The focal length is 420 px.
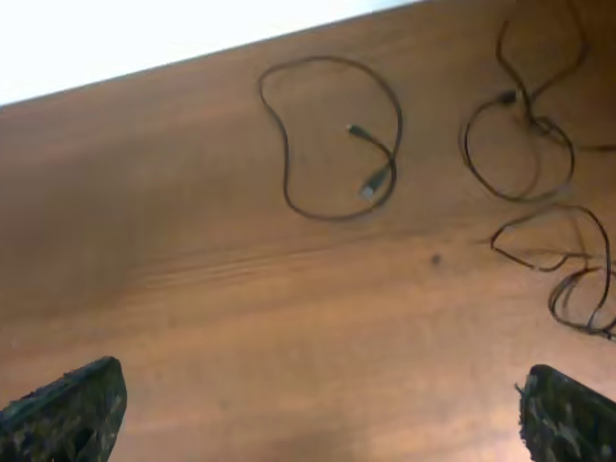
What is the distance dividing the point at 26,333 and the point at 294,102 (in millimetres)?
513

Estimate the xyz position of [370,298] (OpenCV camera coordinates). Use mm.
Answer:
(79, 85, 525)

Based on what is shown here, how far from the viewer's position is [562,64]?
2.006 ft

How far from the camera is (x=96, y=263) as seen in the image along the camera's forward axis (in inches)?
24.26

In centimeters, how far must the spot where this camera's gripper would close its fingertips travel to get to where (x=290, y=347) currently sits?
44.0

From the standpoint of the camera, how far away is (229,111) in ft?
2.248

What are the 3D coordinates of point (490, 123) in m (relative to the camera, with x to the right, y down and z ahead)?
(0.267, -0.156, 0.593)

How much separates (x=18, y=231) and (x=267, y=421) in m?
0.491

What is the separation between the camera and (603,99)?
577mm

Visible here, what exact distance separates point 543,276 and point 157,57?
702 millimetres

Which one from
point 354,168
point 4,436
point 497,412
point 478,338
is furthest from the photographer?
point 354,168

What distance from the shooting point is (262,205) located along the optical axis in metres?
0.605

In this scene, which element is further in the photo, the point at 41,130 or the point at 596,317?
the point at 41,130

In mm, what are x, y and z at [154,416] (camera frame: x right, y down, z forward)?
(-187, 227, 516)

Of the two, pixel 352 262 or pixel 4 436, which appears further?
pixel 352 262

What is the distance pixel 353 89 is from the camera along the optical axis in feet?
2.166

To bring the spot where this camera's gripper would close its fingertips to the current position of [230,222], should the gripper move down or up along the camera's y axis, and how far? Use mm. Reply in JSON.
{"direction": "up", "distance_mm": 46}

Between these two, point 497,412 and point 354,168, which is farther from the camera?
point 354,168

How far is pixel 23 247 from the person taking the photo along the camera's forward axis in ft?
2.133

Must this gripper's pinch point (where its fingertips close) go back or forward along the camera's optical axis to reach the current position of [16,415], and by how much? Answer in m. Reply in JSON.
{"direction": "back", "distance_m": 0.027}

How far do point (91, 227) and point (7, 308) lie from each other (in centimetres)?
15.9

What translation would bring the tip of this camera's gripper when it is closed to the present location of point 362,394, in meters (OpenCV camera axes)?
(0.060, 0.157, 0.389)

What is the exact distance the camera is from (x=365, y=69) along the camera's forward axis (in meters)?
0.671

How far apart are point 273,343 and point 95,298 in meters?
0.267

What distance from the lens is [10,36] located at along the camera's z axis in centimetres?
66.3

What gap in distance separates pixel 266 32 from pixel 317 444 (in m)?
0.645

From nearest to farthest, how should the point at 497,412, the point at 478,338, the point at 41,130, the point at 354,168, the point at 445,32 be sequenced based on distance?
the point at 497,412 → the point at 478,338 → the point at 354,168 → the point at 445,32 → the point at 41,130
